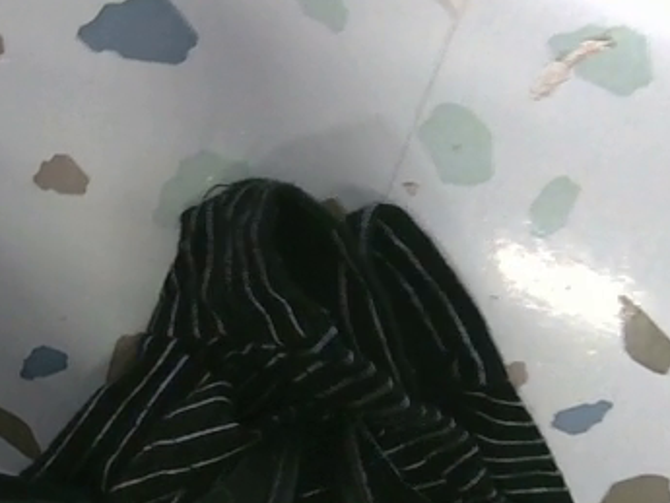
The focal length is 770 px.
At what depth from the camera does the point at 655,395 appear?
0.483 feet

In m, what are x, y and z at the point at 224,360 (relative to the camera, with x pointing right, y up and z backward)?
(-0.020, -0.019, -0.134)

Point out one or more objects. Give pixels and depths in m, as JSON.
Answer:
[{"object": "table", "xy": [618, 98], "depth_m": 0.130}]

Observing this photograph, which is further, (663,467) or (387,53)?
(663,467)

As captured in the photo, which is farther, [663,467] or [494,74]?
[663,467]

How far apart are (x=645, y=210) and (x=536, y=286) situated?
0.023m

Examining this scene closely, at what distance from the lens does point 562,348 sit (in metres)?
0.145

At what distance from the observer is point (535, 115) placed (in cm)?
13.2

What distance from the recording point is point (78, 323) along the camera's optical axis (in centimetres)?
15.1

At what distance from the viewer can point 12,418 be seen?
16.0 centimetres

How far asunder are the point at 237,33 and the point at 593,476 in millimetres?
110

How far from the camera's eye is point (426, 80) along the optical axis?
13.1 centimetres

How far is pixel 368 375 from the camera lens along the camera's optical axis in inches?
5.08

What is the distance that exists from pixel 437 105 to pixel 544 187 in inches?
0.93

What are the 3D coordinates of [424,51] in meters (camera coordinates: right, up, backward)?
(0.015, 0.032, -0.130)

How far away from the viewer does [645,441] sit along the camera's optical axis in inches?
5.94

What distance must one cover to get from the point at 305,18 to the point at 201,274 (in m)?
0.046

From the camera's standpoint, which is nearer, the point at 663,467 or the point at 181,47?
the point at 181,47
